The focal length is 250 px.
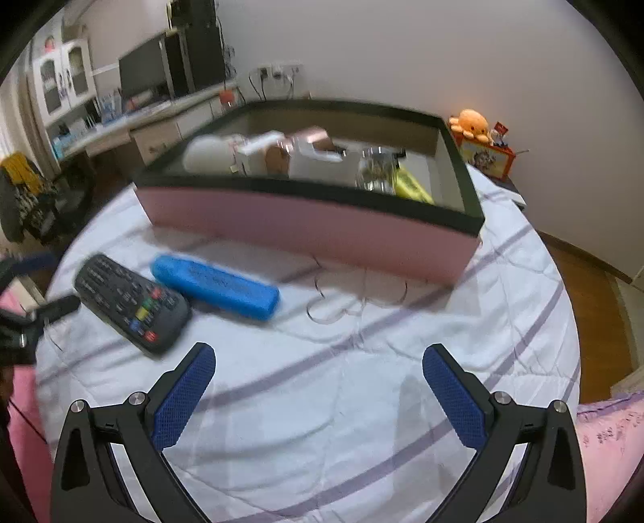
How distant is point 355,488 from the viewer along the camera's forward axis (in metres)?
0.081

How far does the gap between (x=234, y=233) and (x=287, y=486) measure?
0.557 ft

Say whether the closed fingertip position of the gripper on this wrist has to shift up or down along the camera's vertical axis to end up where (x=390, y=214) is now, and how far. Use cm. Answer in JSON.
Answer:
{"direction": "up", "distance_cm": 7.0}

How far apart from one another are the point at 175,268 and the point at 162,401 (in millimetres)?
112

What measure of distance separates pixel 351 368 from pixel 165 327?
0.368ft

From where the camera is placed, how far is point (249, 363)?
0.126m

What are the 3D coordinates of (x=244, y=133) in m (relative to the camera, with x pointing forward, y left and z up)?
(0.317, 0.108, 0.213)

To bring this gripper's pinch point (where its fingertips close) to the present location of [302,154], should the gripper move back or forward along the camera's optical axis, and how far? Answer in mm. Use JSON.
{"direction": "forward", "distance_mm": 37}

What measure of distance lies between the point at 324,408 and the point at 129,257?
0.206 m

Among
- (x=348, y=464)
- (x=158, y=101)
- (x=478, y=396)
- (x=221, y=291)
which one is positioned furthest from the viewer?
(x=158, y=101)

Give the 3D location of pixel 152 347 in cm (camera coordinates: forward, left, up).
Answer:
(12.1, 9.9, -4.3)

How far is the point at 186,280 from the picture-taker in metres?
0.148

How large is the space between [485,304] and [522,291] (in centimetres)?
4.6

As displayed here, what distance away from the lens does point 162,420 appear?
58 millimetres

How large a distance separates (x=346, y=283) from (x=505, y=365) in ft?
0.386

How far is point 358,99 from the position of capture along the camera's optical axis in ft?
3.238

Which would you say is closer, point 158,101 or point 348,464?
point 348,464

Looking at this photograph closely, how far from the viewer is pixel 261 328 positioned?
0.140 metres

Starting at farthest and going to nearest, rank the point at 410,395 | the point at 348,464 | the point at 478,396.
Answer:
the point at 410,395 → the point at 348,464 → the point at 478,396

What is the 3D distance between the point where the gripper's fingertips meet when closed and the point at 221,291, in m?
0.066

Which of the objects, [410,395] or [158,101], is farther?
[158,101]

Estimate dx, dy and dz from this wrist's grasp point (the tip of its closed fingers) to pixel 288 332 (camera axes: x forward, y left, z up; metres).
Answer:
(0.008, 0.018, 0.004)

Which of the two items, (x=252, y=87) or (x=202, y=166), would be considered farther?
(x=252, y=87)

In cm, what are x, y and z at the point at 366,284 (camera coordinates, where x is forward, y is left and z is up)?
(15.7, -3.2, -0.6)

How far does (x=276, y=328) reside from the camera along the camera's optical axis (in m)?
0.139

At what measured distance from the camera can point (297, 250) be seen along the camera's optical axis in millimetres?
174

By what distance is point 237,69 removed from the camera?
93.9 centimetres
